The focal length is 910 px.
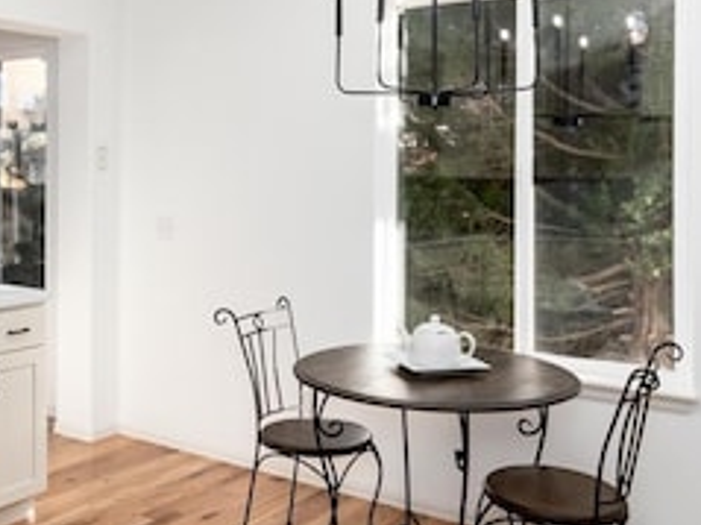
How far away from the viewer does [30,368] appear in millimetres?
3442

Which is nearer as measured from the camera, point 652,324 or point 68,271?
point 652,324

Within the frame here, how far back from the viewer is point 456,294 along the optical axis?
387cm

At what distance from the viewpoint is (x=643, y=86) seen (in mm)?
3392

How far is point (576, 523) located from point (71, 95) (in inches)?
122

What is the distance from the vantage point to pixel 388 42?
386cm

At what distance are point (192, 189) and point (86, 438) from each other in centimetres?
141

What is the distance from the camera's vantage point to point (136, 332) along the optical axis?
465 centimetres

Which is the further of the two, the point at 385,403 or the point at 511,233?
the point at 511,233

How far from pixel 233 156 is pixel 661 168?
1836mm

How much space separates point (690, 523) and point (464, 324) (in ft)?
3.40

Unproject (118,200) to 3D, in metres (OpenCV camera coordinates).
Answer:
(-1.23, -0.32, 4.62)

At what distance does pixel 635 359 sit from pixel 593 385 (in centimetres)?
18

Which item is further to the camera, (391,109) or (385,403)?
(391,109)

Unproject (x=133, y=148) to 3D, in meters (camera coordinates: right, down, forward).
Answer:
(-1.14, -0.60, 4.57)

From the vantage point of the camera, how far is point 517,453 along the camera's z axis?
3666mm

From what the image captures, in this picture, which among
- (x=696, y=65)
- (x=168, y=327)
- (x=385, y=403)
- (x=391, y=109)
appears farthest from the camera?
(x=168, y=327)

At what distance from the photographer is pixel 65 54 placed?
444cm

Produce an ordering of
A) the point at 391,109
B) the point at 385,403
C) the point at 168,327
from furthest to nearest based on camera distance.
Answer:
the point at 168,327, the point at 391,109, the point at 385,403

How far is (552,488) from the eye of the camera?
296cm

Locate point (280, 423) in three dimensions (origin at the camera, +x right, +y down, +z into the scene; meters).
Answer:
(-0.29, 0.60, 3.49)

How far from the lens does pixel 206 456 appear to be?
4434 mm

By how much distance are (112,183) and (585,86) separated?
237cm
